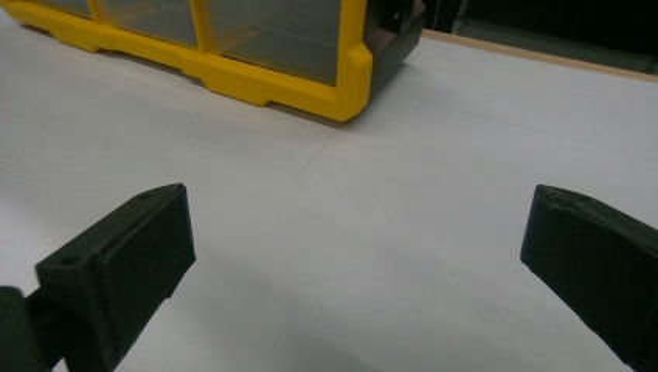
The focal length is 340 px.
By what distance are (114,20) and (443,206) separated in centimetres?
30.8

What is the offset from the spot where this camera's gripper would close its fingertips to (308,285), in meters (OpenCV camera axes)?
(-0.018, 0.037, 0.034)

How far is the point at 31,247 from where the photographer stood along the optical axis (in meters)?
0.154

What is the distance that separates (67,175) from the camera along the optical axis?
7.49 inches

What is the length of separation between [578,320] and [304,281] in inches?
4.57

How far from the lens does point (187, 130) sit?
0.750 feet

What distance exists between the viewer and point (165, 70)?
29.4cm

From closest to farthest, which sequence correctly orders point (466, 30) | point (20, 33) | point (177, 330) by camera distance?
point (177, 330) < point (20, 33) < point (466, 30)

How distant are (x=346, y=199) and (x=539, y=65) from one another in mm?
289

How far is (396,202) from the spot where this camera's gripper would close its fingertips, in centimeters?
8.0

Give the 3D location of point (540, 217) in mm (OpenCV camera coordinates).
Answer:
(53, 8, 83)

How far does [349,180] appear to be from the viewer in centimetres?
19.9

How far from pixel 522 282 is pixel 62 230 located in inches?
8.59

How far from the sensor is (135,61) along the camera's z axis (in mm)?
304

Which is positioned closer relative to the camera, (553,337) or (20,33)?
(553,337)

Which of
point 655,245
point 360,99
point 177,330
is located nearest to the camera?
point 655,245

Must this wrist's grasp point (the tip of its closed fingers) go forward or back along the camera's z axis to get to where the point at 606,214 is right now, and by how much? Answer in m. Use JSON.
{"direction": "back", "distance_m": 0.039}

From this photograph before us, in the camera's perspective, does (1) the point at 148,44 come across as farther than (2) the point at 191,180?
Yes

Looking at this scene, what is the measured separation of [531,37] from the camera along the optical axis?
1.530 m

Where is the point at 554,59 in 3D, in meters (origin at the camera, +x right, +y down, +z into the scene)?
(0.273, -0.152, 0.404)

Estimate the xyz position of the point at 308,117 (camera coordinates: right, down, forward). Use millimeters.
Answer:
(-15, -50, 248)

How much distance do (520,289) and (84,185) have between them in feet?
0.751

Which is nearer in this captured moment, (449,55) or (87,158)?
(87,158)

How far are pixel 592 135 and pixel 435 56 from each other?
16.4 centimetres

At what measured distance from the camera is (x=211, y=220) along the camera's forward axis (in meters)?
0.172

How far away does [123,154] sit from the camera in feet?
0.679

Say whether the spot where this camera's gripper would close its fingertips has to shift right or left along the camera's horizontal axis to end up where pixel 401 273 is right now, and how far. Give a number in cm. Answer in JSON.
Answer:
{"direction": "right", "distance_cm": 2.4}
